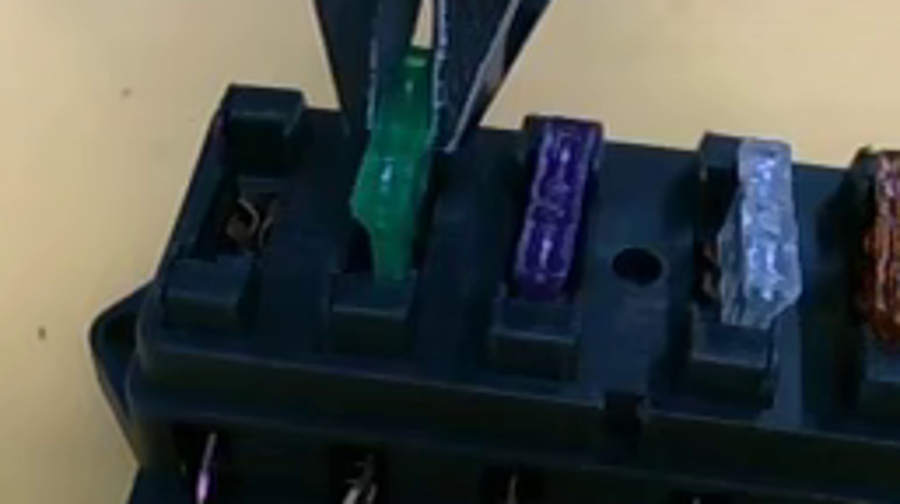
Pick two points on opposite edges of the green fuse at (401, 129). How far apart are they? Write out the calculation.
Physical size ≈ 2.1 cm
Edge pixels: (371, 272), (419, 46)
Size in pixels = √((419 − 371)² + (272 − 46)²) = 231 px
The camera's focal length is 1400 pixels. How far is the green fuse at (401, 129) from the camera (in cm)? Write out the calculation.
Depth = focal length × physical size / size in pixels = 1400 × 2.1 / 231 = 12.7 cm
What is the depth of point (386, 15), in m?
0.120
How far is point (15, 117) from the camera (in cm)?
18.6
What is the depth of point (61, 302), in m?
0.168
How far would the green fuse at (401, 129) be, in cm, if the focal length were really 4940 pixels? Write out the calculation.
Depth = focal length × physical size / size in pixels = 4940 × 2.1 / 231 = 44.9 cm
